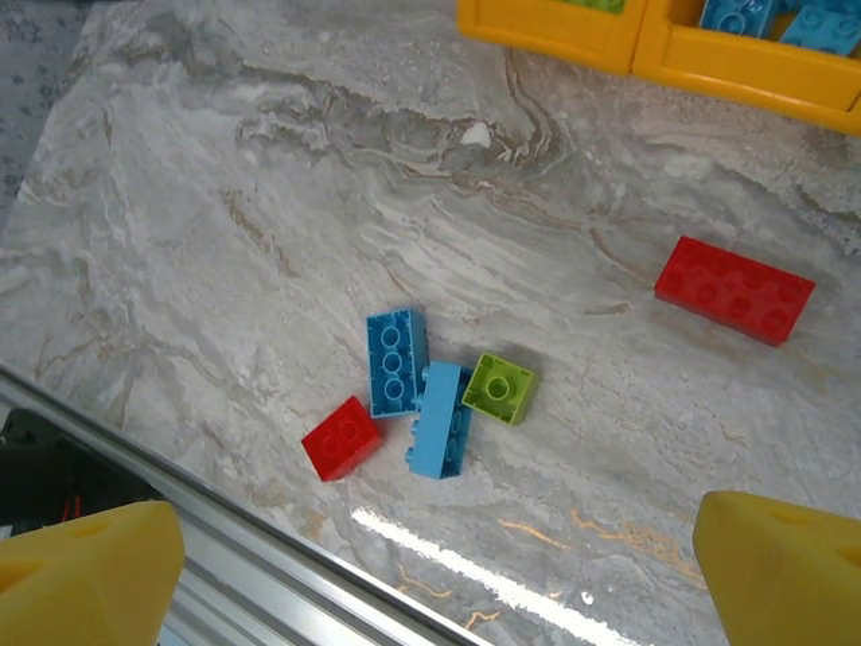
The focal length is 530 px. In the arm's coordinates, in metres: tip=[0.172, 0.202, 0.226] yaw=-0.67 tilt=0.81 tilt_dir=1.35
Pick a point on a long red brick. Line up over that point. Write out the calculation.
Long red brick: at (733, 290)
Where the gripper would land: (603, 482)
Gap right in the image ≈ 0.074 m
Gap up in the image ≈ 0.090 m
Image right, in the arm's axes = (cos(yaw), sin(yaw)) = (cos(-0.67), sin(-0.67)) = (0.784, -0.621)
Image up, in the arm's axes = (-sin(yaw), cos(yaw)) = (0.621, 0.784)
Move = gap right * image right + gap up * image up = 0.074 * (0.784, -0.621) + 0.090 * (0.621, 0.784) = (0.114, 0.025) m
Goal = tip + move = (0.172, 0.202) + (0.114, 0.025) = (0.286, 0.227) m
Length of the move = sqrt(0.114^2 + 0.025^2) = 0.117 m
Lined up already (within 0.02 m)? 0.117 >= 0.02, so no
